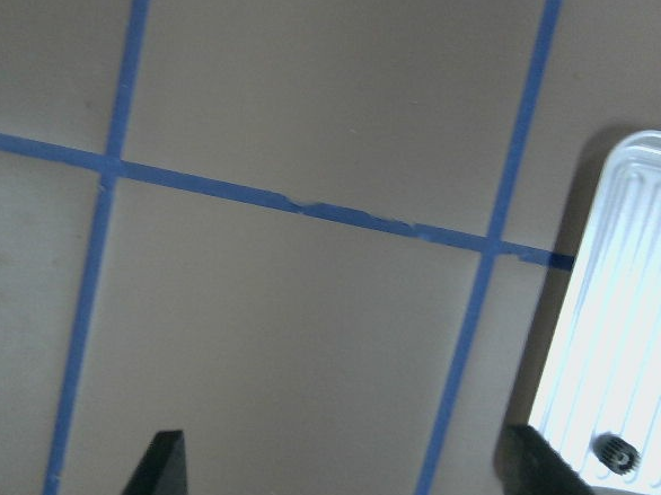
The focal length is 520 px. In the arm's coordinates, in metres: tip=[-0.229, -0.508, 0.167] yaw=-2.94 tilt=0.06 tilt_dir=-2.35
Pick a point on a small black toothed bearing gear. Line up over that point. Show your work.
Small black toothed bearing gear: at (614, 452)
Going straight down, the gripper lands at: (307, 320)
Gap right in the image ≈ 0.205 m
Gap up in the image ≈ -0.097 m
Image right, in the arm's axes = (cos(yaw), sin(yaw)) = (cos(-2.94), sin(-2.94)) = (-0.980, -0.200)
Image up, in the arm's axes = (-sin(yaw), cos(yaw)) = (0.200, -0.980)
Move = gap right × image right + gap up × image up = 0.205 × (-0.980, -0.200) + (-0.097) × (0.200, -0.980) = (-0.220, 0.054) m
New position = tip + move = (-0.229, -0.508) + (-0.220, 0.054) = (-0.449, -0.454) m
Length of the move = √((-0.220)² + 0.054²) = 0.227 m
Lined up before moving (within 0.02 m)? 0.227 ≥ 0.02, so no
